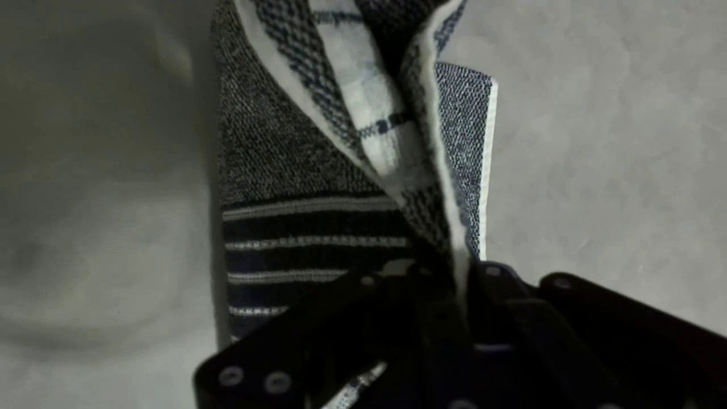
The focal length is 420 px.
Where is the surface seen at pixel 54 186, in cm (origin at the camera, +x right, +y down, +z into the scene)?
(-18.6, -1.2, 25.0)

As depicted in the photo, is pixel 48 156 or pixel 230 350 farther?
pixel 48 156

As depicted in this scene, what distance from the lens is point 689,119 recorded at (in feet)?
1.513

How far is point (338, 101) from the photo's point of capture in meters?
0.132

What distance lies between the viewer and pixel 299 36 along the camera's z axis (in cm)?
12.8

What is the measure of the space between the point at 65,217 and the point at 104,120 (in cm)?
6.4

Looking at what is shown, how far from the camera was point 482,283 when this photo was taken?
0.404 ft

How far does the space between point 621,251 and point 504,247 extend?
14.6 cm

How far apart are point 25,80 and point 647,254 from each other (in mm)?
547

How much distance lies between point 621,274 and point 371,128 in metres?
0.404

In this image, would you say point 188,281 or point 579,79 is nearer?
point 188,281

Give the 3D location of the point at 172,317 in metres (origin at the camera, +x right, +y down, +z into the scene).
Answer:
(-0.128, 0.074, 0.278)

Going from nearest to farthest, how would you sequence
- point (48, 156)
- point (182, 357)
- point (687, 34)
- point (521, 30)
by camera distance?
point (48, 156) → point (182, 357) → point (521, 30) → point (687, 34)

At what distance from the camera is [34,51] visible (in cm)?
24.4

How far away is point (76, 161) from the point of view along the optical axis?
254 mm

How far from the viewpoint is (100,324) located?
0.263m

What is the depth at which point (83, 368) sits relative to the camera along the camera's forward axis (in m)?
0.260

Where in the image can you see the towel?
(284, 142)
